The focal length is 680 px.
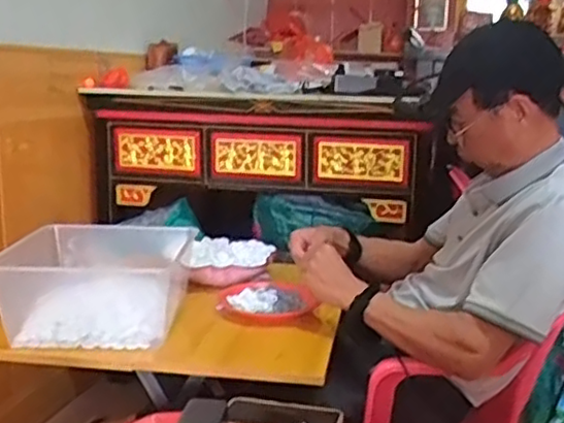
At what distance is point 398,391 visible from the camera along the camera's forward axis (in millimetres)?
1114

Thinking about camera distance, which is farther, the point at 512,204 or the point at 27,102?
the point at 27,102

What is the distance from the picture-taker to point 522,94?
3.406ft

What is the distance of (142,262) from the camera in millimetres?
1318

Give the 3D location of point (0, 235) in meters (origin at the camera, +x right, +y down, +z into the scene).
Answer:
(-0.634, 0.055, 1.563)

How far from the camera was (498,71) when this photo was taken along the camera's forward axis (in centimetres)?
109.7

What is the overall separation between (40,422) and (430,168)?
117.8cm

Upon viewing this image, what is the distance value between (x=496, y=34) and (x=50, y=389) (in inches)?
52.56

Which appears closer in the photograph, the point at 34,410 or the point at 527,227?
the point at 527,227

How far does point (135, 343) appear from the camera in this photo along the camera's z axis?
1107 millimetres

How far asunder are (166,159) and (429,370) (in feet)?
3.322

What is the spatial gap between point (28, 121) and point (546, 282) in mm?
1237

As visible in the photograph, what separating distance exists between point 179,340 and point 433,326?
1.818 ft

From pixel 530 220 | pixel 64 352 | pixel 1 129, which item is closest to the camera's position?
pixel 530 220

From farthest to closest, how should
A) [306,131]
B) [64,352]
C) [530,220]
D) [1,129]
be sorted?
1. [306,131]
2. [1,129]
3. [64,352]
4. [530,220]

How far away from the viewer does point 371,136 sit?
167.5 cm

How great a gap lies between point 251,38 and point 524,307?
6.469ft

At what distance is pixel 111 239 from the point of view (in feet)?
4.300

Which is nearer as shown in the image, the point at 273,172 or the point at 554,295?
the point at 554,295

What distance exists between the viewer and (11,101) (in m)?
1.577

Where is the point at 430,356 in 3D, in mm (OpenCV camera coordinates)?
(227, 222, 1028)

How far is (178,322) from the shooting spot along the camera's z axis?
134.1 cm

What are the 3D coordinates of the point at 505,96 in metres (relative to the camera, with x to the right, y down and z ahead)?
(0.352, -0.181, 1.049)
